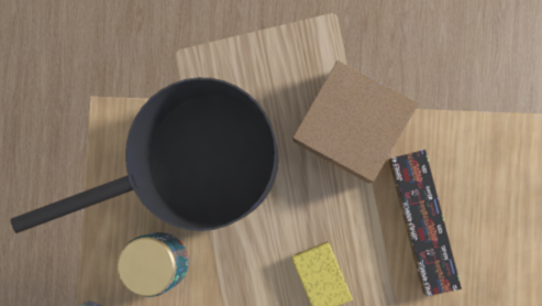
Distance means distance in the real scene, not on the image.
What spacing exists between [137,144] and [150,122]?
39 mm

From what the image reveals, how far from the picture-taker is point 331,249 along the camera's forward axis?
95.0cm

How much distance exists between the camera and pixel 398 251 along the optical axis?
97.5 centimetres

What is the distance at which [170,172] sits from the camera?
0.996 metres

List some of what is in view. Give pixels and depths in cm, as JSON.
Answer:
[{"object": "jar", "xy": [153, 264], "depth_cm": 89.6}, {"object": "sponge", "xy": [321, 277], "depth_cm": 94.6}]

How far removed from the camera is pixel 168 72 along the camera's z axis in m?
1.928

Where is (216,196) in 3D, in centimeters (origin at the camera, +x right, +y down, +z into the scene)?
(-8.0, 6.3, 98.9)

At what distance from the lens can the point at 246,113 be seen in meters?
0.995

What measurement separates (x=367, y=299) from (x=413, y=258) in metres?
0.086

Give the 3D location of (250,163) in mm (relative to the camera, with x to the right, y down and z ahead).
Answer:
(-30, 15, 990)

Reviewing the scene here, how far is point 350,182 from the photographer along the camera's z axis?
0.984 meters

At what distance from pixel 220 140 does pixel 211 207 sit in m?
0.099

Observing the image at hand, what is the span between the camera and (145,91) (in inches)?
75.90

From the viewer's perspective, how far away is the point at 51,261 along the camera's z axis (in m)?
1.909
